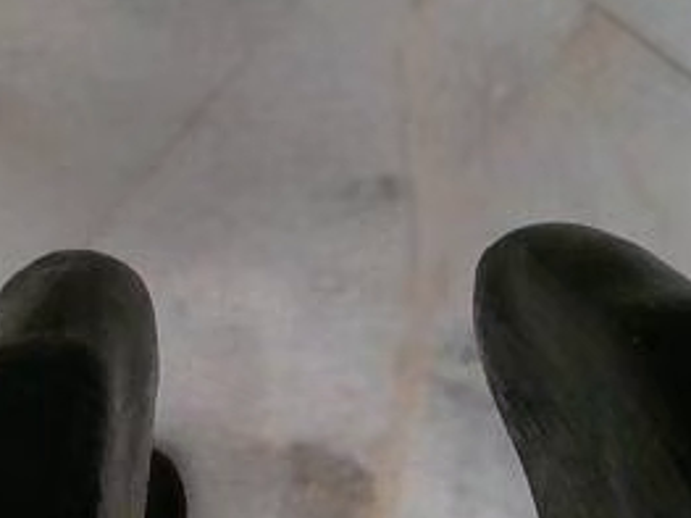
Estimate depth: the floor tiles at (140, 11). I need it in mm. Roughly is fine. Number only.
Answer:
663
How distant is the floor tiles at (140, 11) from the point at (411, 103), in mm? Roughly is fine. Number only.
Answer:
182
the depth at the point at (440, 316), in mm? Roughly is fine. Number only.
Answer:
676
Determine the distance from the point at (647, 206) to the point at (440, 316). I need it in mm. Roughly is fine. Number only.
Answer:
149
